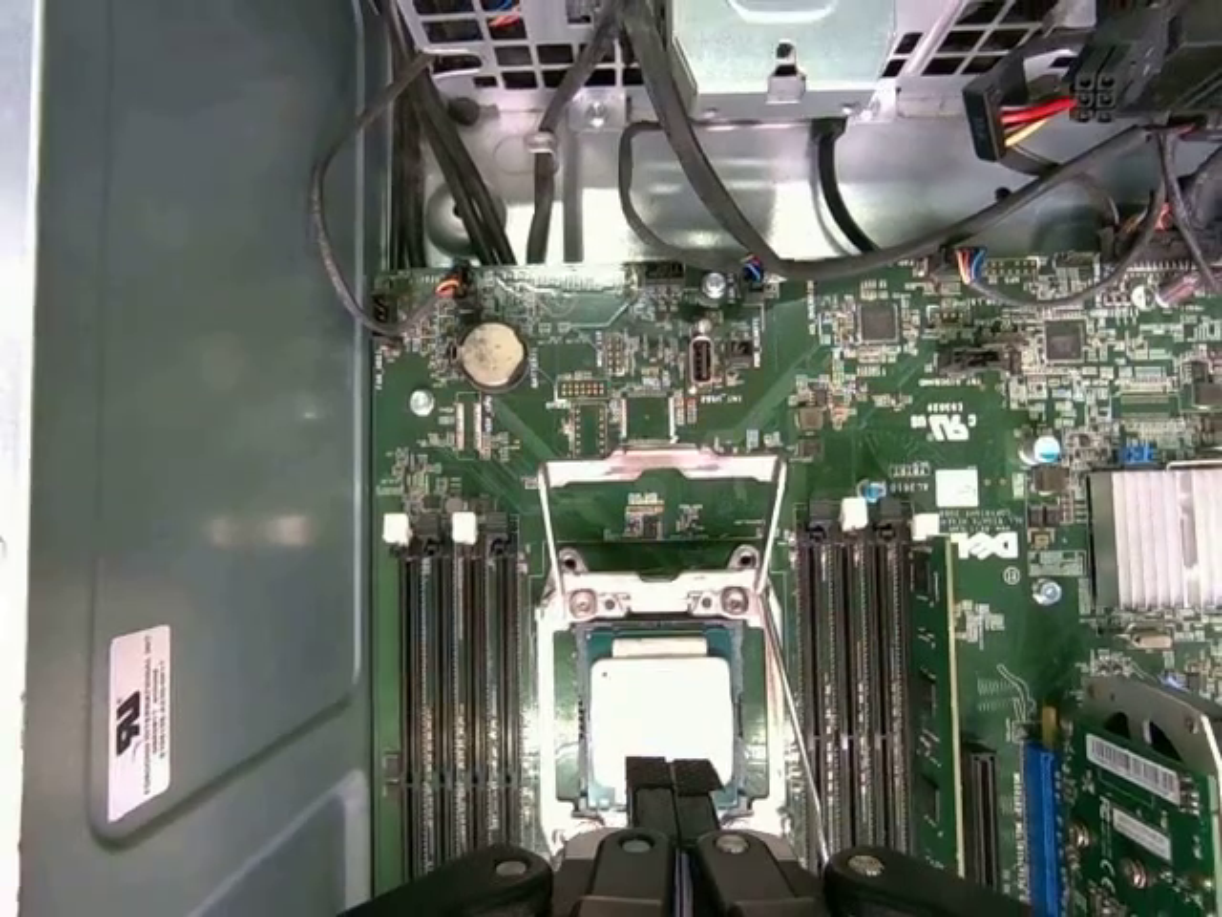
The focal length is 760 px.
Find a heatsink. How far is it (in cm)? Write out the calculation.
Pixel: (1156, 537)
Endpoints: (1156, 470), (1156, 608)
Size in pixels = 608 - 470 = 138 px
Physical size ~ 4.1 cm
Depth = focal length * physical size / size in pixels = 760 * 4.1 / 138 = 22.6 cm
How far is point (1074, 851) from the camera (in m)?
0.210
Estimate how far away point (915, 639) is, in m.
0.224
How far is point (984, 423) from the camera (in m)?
0.237
